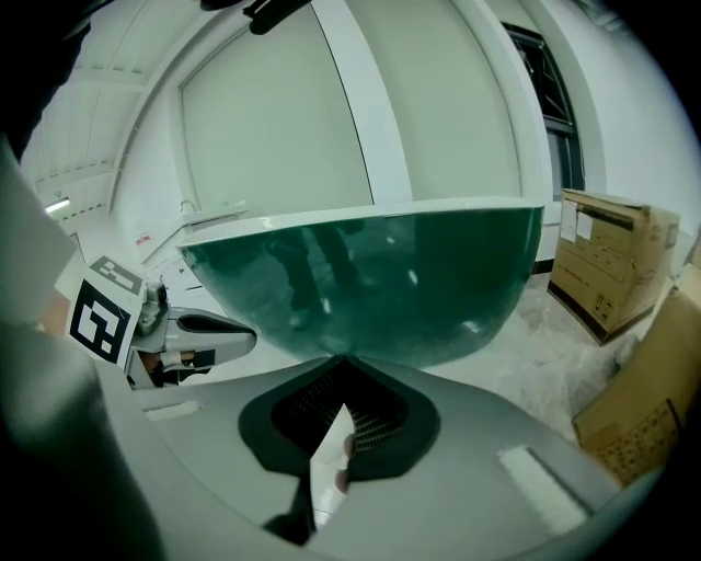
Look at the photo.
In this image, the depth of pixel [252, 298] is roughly 34.2cm.
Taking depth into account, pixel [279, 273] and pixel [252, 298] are 11.0cm apart.
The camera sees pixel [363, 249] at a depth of 26.8cm.
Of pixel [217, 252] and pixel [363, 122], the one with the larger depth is pixel [363, 122].
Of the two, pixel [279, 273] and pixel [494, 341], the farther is pixel [494, 341].
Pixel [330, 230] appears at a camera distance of 25.4cm.
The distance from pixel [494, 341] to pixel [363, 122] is 114.4cm.
